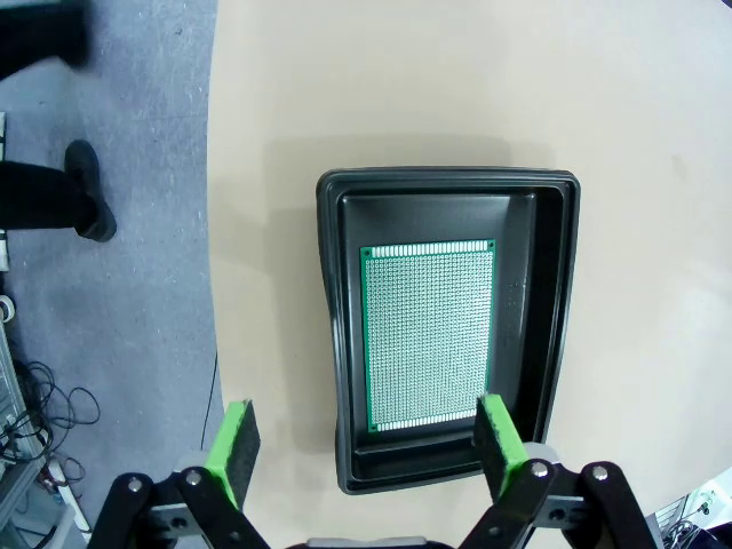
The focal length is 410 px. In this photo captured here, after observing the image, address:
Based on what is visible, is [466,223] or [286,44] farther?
[466,223]

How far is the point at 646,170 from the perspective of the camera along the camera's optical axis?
0.796ft

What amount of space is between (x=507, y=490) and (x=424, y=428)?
6.95 inches

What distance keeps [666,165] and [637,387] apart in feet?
0.610

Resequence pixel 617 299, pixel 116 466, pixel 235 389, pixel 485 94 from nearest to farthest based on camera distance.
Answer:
pixel 485 94, pixel 235 389, pixel 617 299, pixel 116 466

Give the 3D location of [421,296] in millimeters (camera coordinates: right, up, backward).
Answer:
(31, -9, -234)

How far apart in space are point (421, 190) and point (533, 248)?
83mm

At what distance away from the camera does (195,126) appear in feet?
3.175

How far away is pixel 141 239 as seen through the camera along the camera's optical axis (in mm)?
1023

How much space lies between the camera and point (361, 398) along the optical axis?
0.803 ft

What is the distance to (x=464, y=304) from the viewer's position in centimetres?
24.0

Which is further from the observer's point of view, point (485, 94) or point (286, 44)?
point (485, 94)

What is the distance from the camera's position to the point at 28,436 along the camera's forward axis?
0.946m

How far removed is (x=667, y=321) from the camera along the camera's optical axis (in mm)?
283

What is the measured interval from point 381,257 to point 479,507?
0.743 feet

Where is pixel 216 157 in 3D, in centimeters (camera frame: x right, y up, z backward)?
(-7.8, 6.4, -19.7)

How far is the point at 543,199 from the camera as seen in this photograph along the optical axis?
217 millimetres

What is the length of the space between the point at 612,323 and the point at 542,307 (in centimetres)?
8.8

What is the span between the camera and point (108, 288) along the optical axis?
1039 mm

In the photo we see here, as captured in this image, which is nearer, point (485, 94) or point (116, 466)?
point (485, 94)

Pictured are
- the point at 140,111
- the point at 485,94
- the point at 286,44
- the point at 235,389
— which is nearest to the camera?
the point at 286,44

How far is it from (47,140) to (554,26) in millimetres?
1269

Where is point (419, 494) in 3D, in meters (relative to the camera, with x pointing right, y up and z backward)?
(0.039, -0.160, -0.278)
